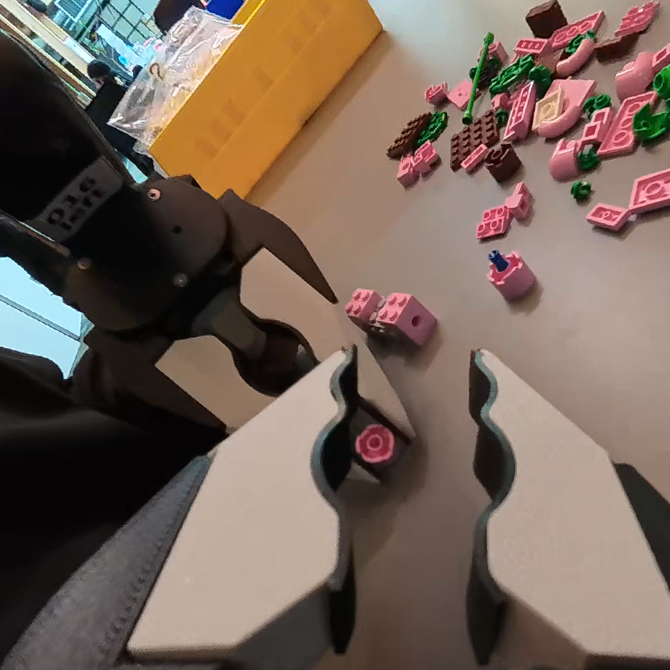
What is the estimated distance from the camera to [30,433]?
0.29 m

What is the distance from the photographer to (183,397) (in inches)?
8.60

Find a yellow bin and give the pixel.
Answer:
(279,61)

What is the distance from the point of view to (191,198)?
0.795ft

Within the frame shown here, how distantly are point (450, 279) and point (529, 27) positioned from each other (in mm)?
182

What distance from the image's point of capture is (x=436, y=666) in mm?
146

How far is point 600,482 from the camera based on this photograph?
0.08 metres

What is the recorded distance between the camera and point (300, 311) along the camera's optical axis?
22.1 centimetres

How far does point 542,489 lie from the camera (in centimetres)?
8.0

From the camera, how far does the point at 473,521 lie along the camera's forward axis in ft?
0.54

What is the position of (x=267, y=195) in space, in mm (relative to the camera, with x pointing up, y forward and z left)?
(140, 585, 61)

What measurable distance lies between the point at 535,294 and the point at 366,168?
250mm

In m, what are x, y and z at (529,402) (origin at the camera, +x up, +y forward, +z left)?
(-0.015, 0.103, -0.042)
